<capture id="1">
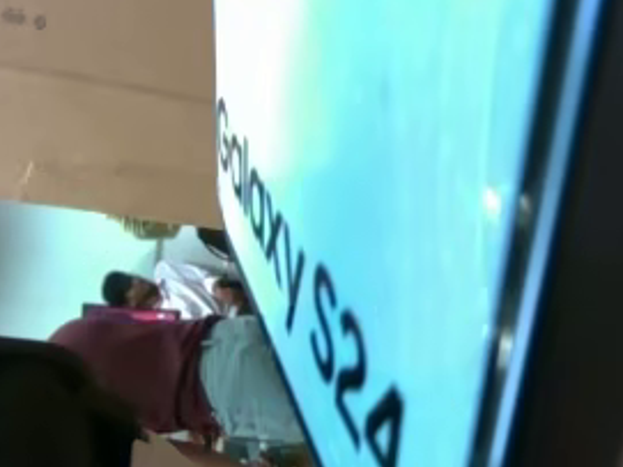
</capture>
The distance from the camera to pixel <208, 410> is 1968 millimetres.
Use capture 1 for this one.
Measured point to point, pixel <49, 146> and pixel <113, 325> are 1383 millimetres apart.
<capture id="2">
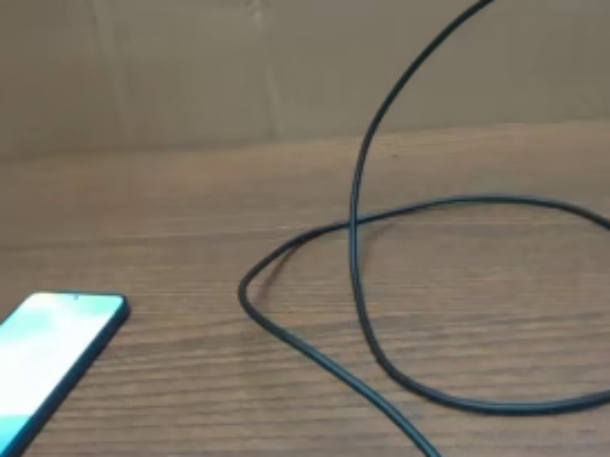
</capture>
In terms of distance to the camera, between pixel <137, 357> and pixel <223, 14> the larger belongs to pixel <223, 14>.
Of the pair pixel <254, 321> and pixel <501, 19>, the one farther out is pixel <501, 19>.
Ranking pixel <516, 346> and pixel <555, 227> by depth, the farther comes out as pixel <555, 227>.
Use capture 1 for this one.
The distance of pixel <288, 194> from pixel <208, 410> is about 1983 millimetres.
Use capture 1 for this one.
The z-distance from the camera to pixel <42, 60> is 830 millimetres.
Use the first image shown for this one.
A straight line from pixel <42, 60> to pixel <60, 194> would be 147 millimetres long.
